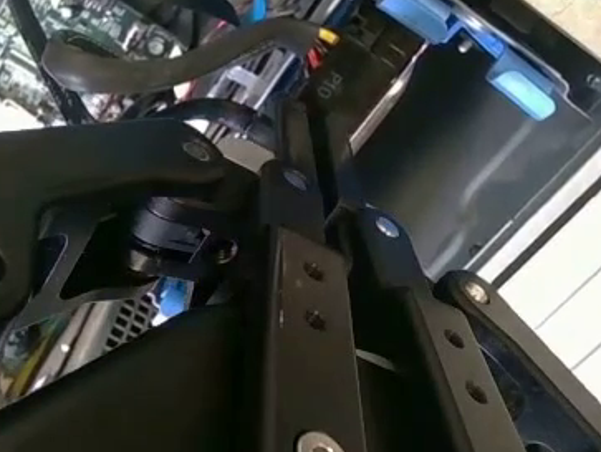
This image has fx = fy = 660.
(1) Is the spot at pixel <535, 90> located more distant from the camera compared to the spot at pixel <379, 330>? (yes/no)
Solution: yes
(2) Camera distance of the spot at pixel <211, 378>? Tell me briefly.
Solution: Roughly 80 mm.
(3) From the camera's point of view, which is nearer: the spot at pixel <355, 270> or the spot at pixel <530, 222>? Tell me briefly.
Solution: It looks like the spot at pixel <355, 270> is nearer.
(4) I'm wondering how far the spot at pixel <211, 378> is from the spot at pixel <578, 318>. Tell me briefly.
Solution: That's roughly 348 mm.
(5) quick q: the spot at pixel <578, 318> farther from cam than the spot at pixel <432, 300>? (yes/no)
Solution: yes
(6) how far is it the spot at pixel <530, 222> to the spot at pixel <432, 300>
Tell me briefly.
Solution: About 67 mm apart.
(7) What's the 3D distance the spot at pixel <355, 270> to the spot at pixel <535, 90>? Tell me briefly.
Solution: My estimate is 67 mm.
